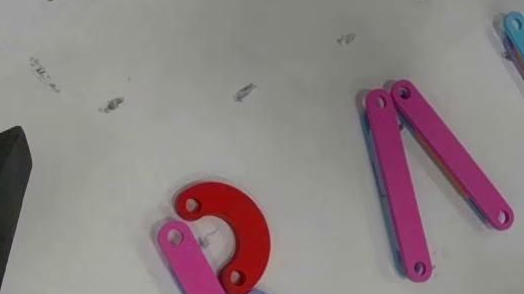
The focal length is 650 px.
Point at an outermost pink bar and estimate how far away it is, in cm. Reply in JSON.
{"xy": [420, 115], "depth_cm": 44.5}
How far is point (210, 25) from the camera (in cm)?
41.8
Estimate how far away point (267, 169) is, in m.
0.411
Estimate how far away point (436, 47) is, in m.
0.475
